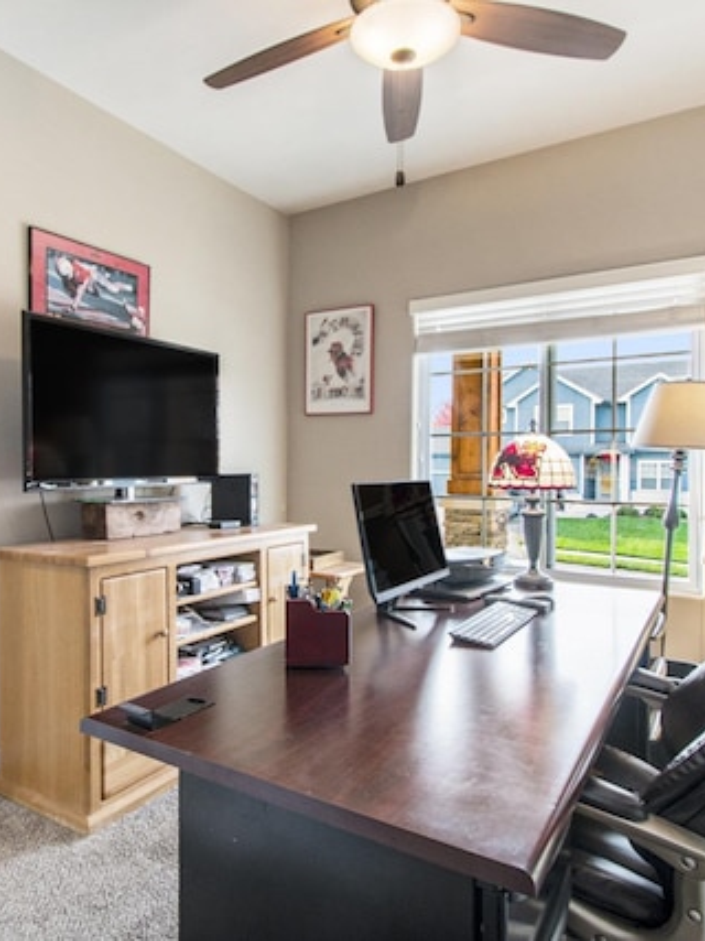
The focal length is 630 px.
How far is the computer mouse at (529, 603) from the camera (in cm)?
203.7
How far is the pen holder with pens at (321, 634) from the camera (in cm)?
142.5
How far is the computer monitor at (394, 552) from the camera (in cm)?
192.8
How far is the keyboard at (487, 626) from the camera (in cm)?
176.0
